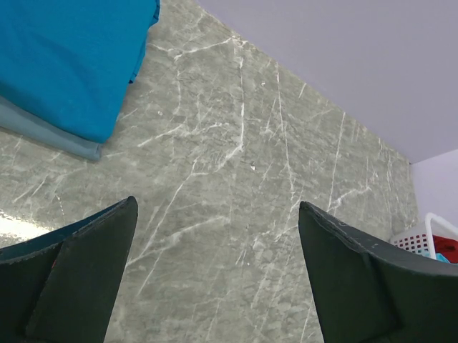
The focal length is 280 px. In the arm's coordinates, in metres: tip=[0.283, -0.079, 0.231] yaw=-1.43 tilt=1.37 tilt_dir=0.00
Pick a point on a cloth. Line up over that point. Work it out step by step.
Cloth: pixel (18, 121)
Going straight down, the gripper lands at: (109, 255)
Gap right in the image ≈ -0.119 m
Gap up in the image ≈ 0.119 m
Image right, in the arm's axes = (cos(yaw), sin(yaw)) = (cos(-1.43), sin(-1.43)) = (0.140, -0.990)
Image up, in the arm's axes = (-sin(yaw), cos(yaw)) = (0.990, 0.140)
Move = gap right × image right + gap up × image up = -0.119 × (0.140, -0.990) + 0.119 × (0.990, 0.140) = (0.101, 0.134) m
Goal = tip + move = (0.283, -0.079) + (0.101, 0.134) = (0.384, 0.055) m
Length of the move = √(0.101² + 0.134²) = 0.168 m
Already lined up (within 0.02 m)? 0.168 ≥ 0.02, so no
